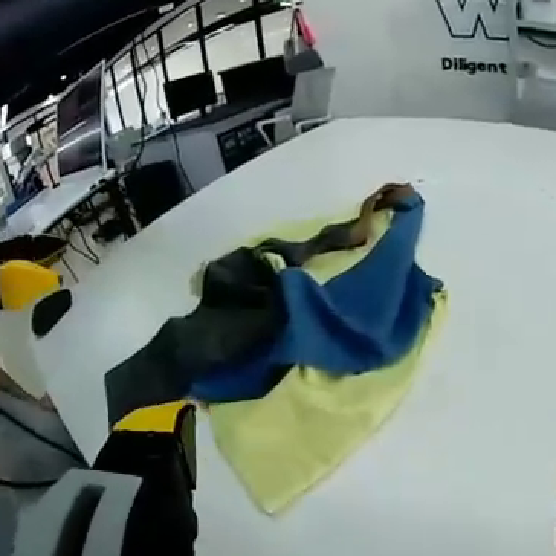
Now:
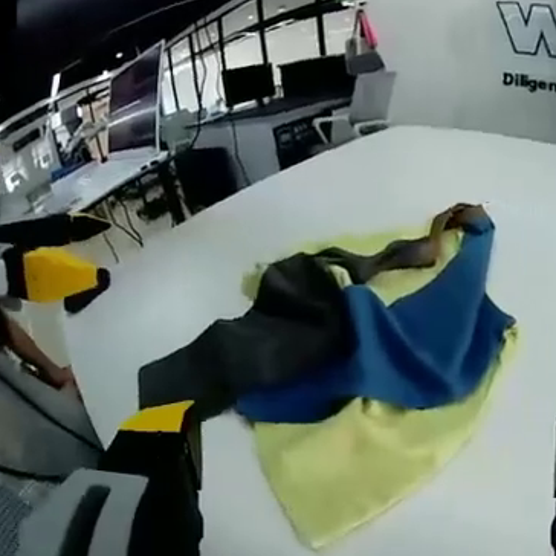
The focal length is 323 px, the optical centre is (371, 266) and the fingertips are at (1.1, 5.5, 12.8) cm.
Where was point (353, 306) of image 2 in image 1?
[287, 286]
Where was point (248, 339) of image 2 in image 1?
[197, 332]
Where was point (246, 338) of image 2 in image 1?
[196, 330]
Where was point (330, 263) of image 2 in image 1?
[265, 251]
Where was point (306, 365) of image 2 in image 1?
[249, 347]
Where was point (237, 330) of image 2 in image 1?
[187, 325]
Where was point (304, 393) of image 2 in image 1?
[249, 372]
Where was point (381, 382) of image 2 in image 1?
[317, 353]
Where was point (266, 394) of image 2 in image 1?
[216, 378]
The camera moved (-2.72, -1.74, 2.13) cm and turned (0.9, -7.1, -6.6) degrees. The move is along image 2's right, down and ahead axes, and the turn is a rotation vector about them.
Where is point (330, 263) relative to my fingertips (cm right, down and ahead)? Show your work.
In image 1: (265, 251)
Lens distortion: too large to triangulate
Depth by eye ≈ 32.3 cm
Right of the camera = (x − centre x) × depth / focal length = (330 − 371) × 32.3 / 323 = -4.1 cm
Down from the camera = (y − centre y) × depth / focal length = (263 − 266) × 32.3 / 323 = -0.3 cm
From the fingertips = (right, down, depth) − fingertips = (-4.1, -0.3, 32.3) − (1.1, 5.5, 12.8) = (-5.2, -5.8, 19.5) cm
Between the fingers? no
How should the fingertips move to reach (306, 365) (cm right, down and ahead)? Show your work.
In image 1: (249, 347)
Lens distortion: small
Corrected for the turn = (249, 347) rotated by (-0.9, 7.1, 6.6) degrees = (284, 337)
Parallax in y = 337 − 365 = -28 px
Pixels from centre = 337 − 266 = 71 px
Depth = (focal length × move down − pixels from centre × move ahead) / parallax = (323 × (-1.74) − 71 × 2.13) / (-28) = (-562.02 − 151.23) / (-28) = -713.25 / (-28) = 25.5 cm
Right of the camera ≈ -5.4 cm
Down from the camera ≈ 8.2 cm
From the fingertips = (right, down, depth) − fingertips = (-5.4, 8.2, 25.5) − (1.1, 5.5, 12.8) = (-6.5, 2.7, 12.7) cm
Between the fingers? no
